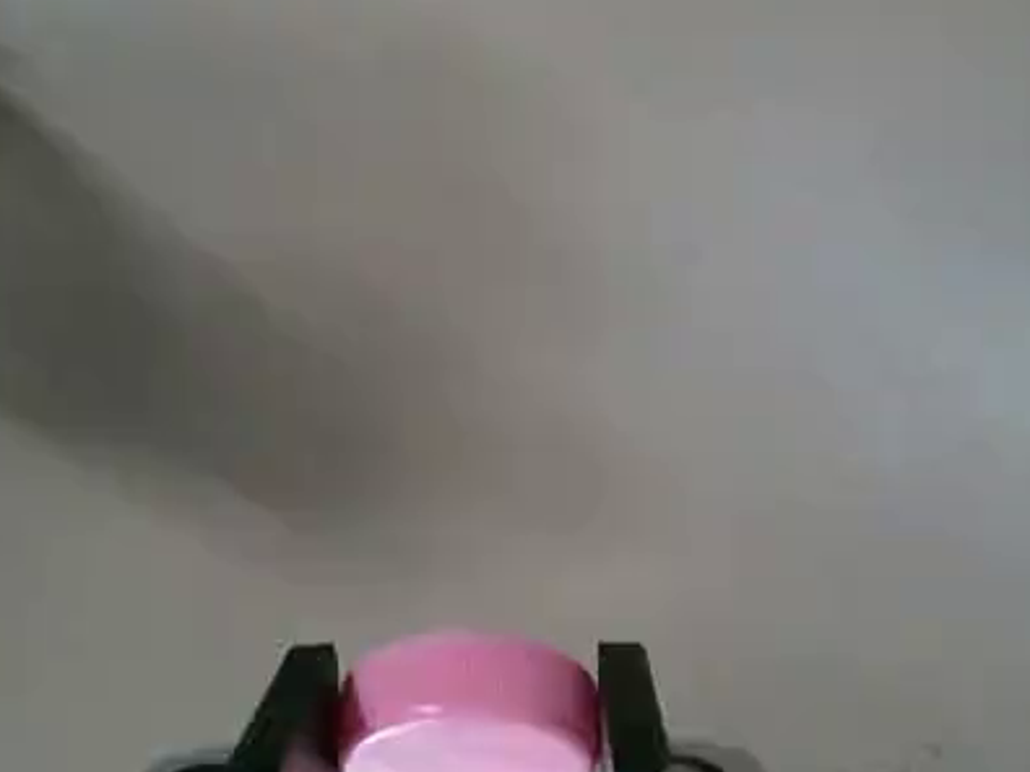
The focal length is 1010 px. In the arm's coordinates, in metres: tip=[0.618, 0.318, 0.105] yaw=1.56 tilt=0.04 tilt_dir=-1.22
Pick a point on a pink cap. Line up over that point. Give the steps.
Pink cap: pixel (472, 726)
Where the gripper would land: (473, 684)
Offset right in the picture ≈ 0.001 m
Offset up in the picture ≈ 0.003 m
Picture right, in the arm's axes = (cos(yaw), sin(yaw)) = (cos(1.56), sin(1.56)) = (0.011, 1.000)
Picture up, in the arm's axes = (-sin(yaw), cos(yaw)) = (-1.000, 0.011)
Move = offset right × picture right + offset up × picture up = 0.001 × (0.011, 1.000) + 0.003 × (-1.000, 0.011) = (-0.003, 0.001) m
New position = tip + move = (0.618, 0.318) + (-0.003, 0.001) = (0.615, 0.319) m
Distance to move = √((-0.003)² + 0.001²) = 0.003 m
Lined up before moving (within 0.02 m)? 0.003 < 0.02, so yes
